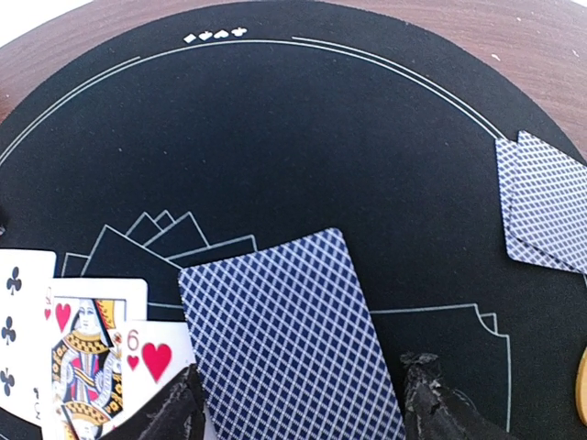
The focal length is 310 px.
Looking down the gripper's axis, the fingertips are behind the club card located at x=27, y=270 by 3.1cm.
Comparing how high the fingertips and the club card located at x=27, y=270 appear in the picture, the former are lower.
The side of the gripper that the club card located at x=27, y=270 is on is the left.
